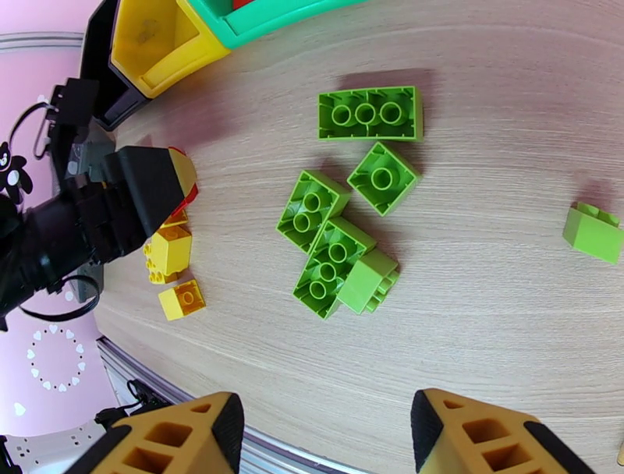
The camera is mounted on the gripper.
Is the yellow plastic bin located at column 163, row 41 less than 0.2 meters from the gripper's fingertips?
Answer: no
